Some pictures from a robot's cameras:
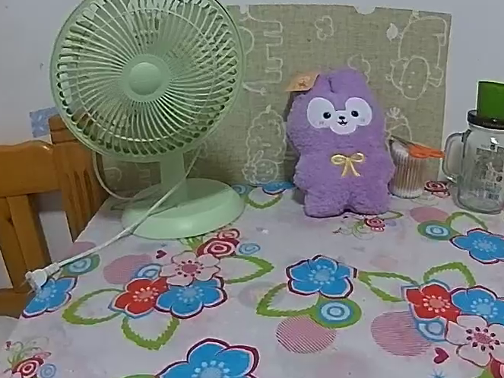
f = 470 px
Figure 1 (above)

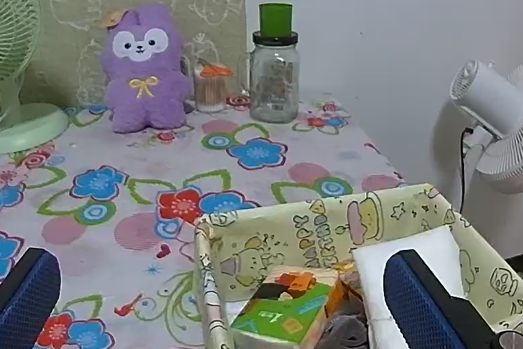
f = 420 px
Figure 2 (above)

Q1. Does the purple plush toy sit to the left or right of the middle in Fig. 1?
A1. Right

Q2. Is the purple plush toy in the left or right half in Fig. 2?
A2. Left

